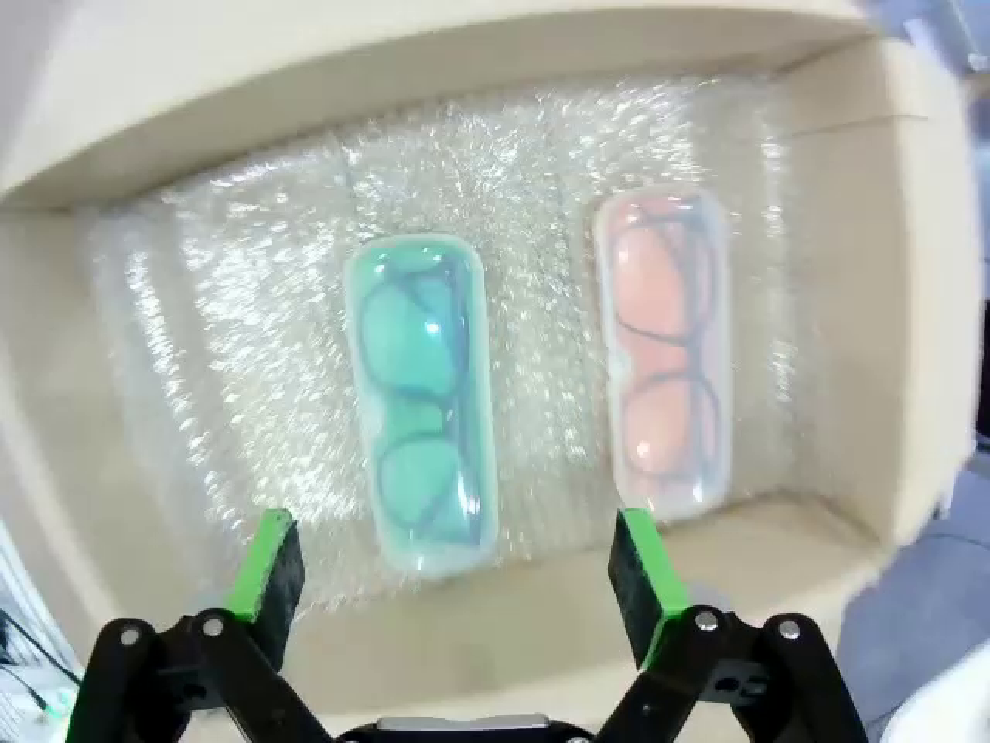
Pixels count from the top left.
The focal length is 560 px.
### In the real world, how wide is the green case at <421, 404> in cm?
6.2 cm.

